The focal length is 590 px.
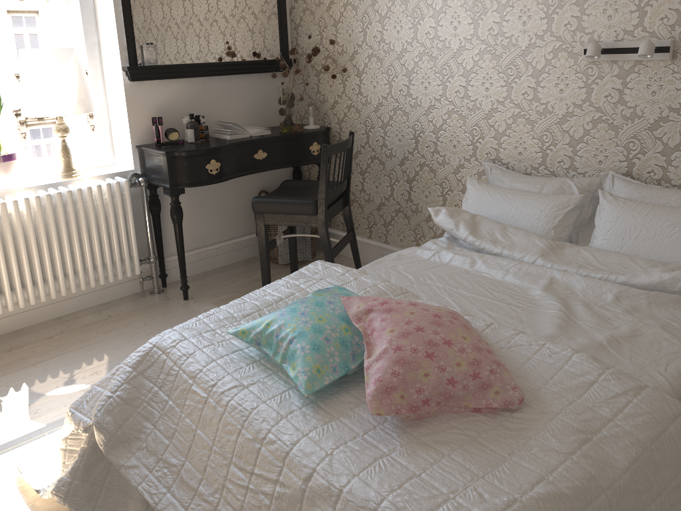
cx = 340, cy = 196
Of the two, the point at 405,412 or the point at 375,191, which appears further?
the point at 375,191

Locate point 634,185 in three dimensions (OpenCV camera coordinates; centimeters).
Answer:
(112, -4, 224)

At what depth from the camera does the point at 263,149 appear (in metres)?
3.30

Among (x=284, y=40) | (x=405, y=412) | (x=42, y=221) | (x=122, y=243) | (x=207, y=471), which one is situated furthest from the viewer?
(x=284, y=40)

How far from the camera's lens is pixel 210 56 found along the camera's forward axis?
3.40 meters

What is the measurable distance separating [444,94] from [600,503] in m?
2.18

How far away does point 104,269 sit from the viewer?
3052 millimetres

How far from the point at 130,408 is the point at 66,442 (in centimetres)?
36

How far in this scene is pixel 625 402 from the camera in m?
1.25

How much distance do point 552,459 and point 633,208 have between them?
49.3 inches

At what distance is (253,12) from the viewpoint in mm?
3551

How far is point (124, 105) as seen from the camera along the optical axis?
10.3 ft

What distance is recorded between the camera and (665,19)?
215cm

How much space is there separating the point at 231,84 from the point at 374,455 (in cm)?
275

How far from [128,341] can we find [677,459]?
2.29m

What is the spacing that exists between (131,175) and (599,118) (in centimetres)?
234

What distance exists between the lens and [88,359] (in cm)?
259

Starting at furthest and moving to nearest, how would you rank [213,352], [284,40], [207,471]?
[284,40], [213,352], [207,471]

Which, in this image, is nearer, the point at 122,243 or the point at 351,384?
the point at 351,384

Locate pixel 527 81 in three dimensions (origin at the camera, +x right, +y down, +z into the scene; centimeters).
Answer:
(83, -51, 261)

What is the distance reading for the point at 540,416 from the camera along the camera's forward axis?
123 centimetres

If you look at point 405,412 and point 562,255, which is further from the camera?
point 562,255

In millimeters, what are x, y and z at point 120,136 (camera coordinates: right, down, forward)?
(-1219, -334, 3253)
